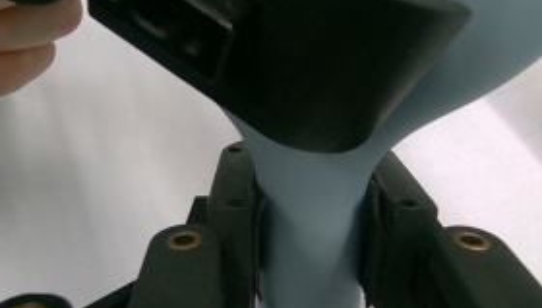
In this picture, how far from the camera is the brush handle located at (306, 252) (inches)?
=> Maybe 3.3 in.
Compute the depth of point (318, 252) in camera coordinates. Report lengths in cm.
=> It's about 8.5 cm away.
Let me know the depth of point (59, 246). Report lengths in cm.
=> That's 17.3 cm.
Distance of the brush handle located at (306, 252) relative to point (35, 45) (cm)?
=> About 10.2 cm apart.
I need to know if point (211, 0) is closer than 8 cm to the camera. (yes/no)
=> yes
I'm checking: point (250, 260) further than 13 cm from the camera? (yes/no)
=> no
